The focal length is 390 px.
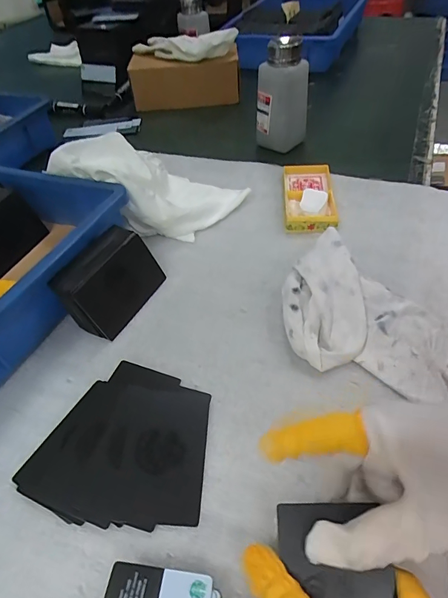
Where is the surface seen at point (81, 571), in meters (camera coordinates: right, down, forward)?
(-0.081, 0.153, 0.218)

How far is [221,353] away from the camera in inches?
12.17

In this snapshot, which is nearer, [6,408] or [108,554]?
[108,554]

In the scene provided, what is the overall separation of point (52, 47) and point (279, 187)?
0.74 metres

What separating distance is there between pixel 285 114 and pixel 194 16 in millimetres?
342

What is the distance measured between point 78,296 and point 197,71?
0.47m

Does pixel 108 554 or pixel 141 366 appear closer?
pixel 108 554

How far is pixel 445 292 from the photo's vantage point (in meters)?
0.34

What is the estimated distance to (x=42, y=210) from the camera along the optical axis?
0.42 m

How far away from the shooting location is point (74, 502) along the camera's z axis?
0.786 feet

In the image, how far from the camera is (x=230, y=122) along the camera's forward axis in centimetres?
61.4

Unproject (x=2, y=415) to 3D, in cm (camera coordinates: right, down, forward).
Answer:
(-16.5, 8.6, 28.7)

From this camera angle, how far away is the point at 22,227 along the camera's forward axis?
0.40 meters

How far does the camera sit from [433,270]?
360 mm

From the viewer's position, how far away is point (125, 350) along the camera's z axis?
0.32m

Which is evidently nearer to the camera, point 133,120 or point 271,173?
point 271,173

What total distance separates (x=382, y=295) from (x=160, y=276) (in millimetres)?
200

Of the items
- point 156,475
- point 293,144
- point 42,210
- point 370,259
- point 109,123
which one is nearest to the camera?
point 156,475

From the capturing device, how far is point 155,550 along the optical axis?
22.3cm

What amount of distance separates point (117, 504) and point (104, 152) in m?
0.32

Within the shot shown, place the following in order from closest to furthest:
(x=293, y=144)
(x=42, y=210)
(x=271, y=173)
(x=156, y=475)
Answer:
1. (x=156, y=475)
2. (x=42, y=210)
3. (x=271, y=173)
4. (x=293, y=144)

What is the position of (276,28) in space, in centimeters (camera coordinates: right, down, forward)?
(10.8, -55.2, 78.9)

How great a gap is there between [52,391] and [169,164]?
344 mm
